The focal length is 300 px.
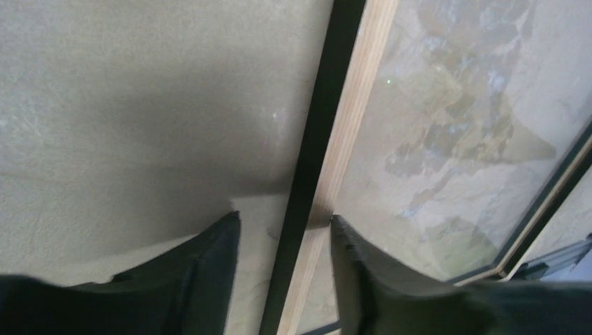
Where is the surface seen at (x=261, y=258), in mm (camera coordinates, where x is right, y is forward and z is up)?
(-23, 173, -51)

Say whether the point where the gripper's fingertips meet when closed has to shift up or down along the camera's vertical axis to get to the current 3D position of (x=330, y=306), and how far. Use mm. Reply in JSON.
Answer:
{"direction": "down", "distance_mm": 86}

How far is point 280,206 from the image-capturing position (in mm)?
158

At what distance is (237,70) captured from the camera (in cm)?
11.2

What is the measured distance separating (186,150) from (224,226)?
3.4 centimetres

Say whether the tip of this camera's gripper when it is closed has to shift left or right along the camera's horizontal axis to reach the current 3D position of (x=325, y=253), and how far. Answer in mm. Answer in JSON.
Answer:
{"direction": "right", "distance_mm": 25}

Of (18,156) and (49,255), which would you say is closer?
(18,156)

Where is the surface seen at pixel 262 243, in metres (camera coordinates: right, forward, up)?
(-0.021, 0.166, -0.040)

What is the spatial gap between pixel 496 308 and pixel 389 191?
0.554ft

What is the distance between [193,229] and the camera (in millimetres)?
141

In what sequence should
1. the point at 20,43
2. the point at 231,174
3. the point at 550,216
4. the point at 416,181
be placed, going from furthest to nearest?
the point at 550,216 > the point at 416,181 > the point at 231,174 > the point at 20,43

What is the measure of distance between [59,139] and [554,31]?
0.882 ft

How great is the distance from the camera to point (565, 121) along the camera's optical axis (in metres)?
0.262

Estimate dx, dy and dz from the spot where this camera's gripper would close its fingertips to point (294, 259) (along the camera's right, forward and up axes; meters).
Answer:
(0.004, 0.015, -0.024)

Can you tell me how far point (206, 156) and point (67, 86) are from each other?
0.167 ft

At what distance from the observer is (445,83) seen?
16.8cm

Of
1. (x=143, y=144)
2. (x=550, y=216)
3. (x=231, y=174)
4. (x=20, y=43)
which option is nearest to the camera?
(x=20, y=43)

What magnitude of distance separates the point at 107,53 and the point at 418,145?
164 millimetres

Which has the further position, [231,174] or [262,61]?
[231,174]

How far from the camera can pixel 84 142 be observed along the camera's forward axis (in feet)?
0.335

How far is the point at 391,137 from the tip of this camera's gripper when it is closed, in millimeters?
77

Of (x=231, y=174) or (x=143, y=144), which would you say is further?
(x=231, y=174)

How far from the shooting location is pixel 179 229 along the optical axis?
137 mm

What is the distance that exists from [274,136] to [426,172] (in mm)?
122

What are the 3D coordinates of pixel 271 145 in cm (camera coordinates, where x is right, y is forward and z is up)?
(-1.3, 13.5, 1.1)

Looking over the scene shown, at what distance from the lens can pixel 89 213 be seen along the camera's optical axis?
0.378 feet

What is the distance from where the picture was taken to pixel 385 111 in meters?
0.158
